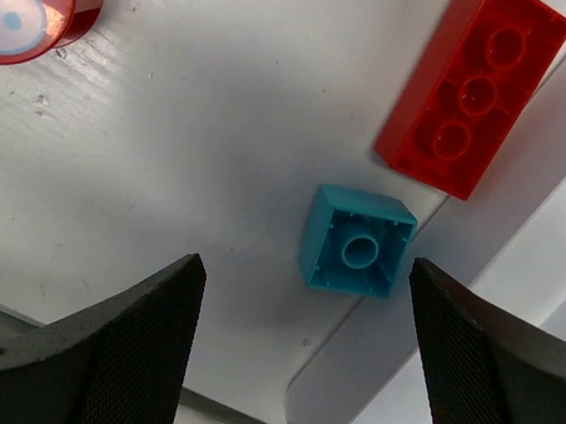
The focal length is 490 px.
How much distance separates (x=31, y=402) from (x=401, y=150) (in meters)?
0.12

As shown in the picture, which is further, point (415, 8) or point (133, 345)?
point (415, 8)

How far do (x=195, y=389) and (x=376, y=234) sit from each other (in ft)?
0.34

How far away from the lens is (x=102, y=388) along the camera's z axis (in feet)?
0.29

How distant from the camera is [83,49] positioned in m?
0.15

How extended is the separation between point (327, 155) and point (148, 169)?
0.197 feet

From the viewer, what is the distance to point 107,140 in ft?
0.53

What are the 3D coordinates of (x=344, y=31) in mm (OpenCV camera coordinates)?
(20, -57, 154)

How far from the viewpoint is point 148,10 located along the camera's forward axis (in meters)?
0.15

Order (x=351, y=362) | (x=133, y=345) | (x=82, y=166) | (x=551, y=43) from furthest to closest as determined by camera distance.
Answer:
1. (x=351, y=362)
2. (x=82, y=166)
3. (x=551, y=43)
4. (x=133, y=345)

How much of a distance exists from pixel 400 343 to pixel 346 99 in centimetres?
8.6

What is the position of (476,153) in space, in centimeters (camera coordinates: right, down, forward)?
(6.3, -1.9, 15.3)

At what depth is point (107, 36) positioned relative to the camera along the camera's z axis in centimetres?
14.7

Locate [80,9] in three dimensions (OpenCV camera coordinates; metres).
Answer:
(-0.050, -0.050, 0.124)

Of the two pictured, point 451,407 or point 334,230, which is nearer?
point 451,407

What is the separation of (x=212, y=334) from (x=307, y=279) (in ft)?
0.17

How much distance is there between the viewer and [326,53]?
156 millimetres

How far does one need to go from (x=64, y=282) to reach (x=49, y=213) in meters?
0.03

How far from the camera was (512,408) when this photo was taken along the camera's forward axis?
0.07m

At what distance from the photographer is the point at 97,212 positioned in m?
0.17

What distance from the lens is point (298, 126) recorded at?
6.48 inches

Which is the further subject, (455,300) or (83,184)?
(83,184)

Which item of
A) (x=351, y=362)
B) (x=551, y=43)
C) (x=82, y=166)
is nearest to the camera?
(x=551, y=43)
